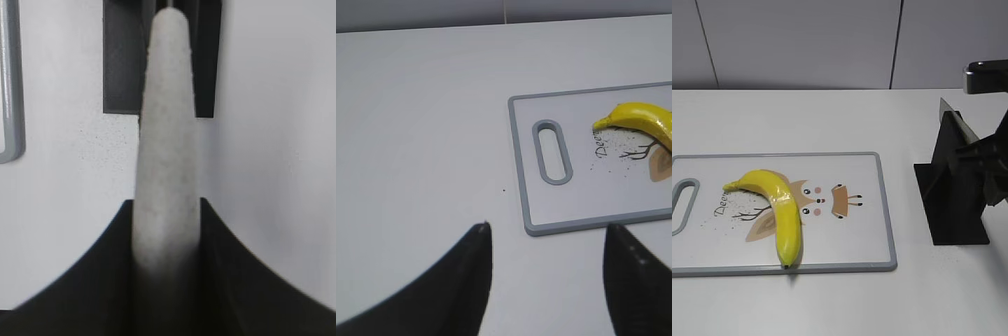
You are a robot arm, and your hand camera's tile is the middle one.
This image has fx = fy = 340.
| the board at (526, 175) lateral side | left |
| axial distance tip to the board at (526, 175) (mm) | 285 |
